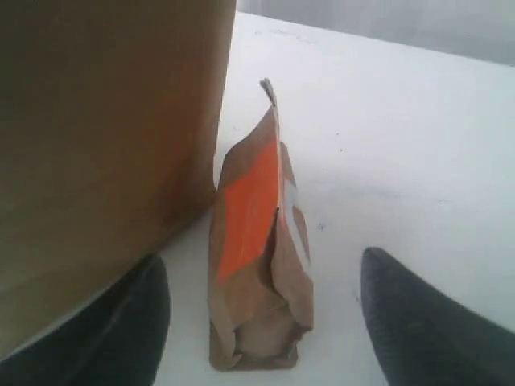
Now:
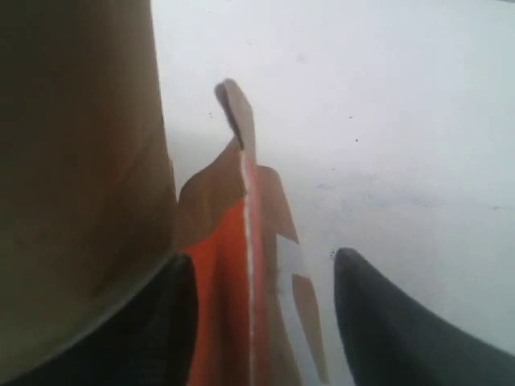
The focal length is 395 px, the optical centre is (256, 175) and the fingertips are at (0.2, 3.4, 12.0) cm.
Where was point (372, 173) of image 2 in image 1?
[352, 173]
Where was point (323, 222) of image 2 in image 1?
[314, 205]
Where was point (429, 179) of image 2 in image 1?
[393, 179]
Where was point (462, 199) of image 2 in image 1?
[417, 193]
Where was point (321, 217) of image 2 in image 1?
[313, 202]
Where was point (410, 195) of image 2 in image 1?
[379, 189]
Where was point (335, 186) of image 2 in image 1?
[325, 181]
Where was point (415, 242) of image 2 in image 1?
[381, 221]
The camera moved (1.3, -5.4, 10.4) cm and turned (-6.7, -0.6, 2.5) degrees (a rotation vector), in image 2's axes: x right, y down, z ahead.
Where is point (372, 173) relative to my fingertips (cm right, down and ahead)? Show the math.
Match in image 1: (352, 173)
Lens distortion: small
Corrected for the turn = (352, 173) rotated by (6.7, 0.6, -2.5) degrees = (356, 122)
Parallax in y = 122 - 173 = -51 px
Pixels from centre = 122 - 175 = -53 px
Depth = (focal length · move down - pixels from centre · move ahead) / parallax = (395 · (-5.4) - (-53) · 10.4) / (-51) = (-2133 - (-551.2)) / (-51) = -1581.8 / (-51) = 31.0 cm
Right of the camera = (x - centre x) · depth / focal length = (372 - 256) · 31.0 / 395 = 9.1 cm
Down from the camera = (y - centre y) · depth / focal length = (173 - 175) · 31.0 / 395 = -0.2 cm
From the fingertips = (right, down, depth) - fingertips = (9.1, -0.2, 31.0) - (0.2, 3.4, 12.0) = (8.9, -3.6, 19.0) cm
Between the fingers? no
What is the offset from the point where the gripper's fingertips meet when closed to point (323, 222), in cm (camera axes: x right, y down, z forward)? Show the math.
Match in image 1: (314, 205)
Lens distortion: small
Corrected for the turn = (314, 205) rotated by (6.7, 0.6, -2.5) degrees = (318, 156)
Parallax in y = 156 - 222 = -66 px
Pixels from centre = 156 - 175 = -19 px
Depth = (focal length · move down - pixels from centre · move ahead) / parallax = (395 · (-5.4) - (-19) · 10.4) / (-66) = (-2133 - (-197.6)) / (-66) = -1935.4 / (-66) = 29.3 cm
Right of the camera = (x - centre x) · depth / focal length = (323 - 256) · 29.3 / 395 = 5.0 cm
Down from the camera = (y - centre y) · depth / focal length = (222 - 175) · 29.3 / 395 = 3.5 cm
From the fingertips = (right, down, depth) - fingertips = (5.0, 3.5, 29.3) - (0.2, 3.4, 12.0) = (4.8, 0.1, 17.3) cm
Between the fingers? no
